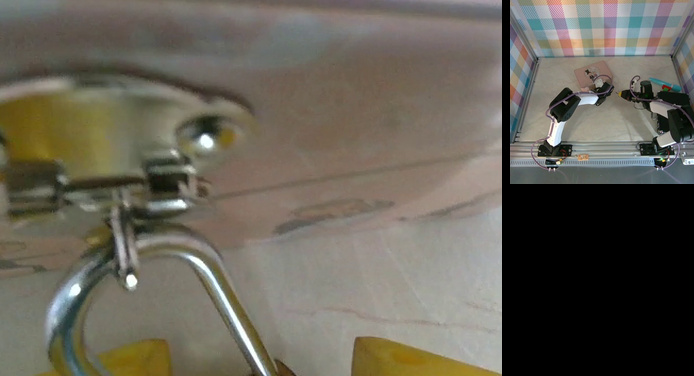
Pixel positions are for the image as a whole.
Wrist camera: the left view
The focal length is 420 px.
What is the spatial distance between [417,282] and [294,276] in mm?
38

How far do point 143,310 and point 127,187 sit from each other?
0.060 metres

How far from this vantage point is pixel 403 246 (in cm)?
12.1

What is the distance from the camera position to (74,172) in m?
0.044

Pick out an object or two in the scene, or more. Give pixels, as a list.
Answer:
- pink tin (348, 86)

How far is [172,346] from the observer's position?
96 millimetres

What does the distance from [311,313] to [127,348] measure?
0.047 m

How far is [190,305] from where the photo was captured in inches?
3.95

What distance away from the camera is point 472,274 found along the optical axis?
4.91 inches

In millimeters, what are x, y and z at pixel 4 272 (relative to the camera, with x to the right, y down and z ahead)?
(-51, 17, 85)

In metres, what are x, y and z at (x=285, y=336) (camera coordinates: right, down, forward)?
(0.009, 0.037, 0.104)

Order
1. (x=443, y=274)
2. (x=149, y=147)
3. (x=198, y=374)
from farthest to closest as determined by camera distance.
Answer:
1. (x=443, y=274)
2. (x=198, y=374)
3. (x=149, y=147)

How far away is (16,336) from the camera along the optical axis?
0.089 meters

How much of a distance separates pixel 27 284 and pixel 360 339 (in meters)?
0.074

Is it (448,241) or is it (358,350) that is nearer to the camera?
(358,350)

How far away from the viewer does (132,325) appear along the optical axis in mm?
95

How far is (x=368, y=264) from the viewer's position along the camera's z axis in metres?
0.117

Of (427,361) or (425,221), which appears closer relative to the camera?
(427,361)
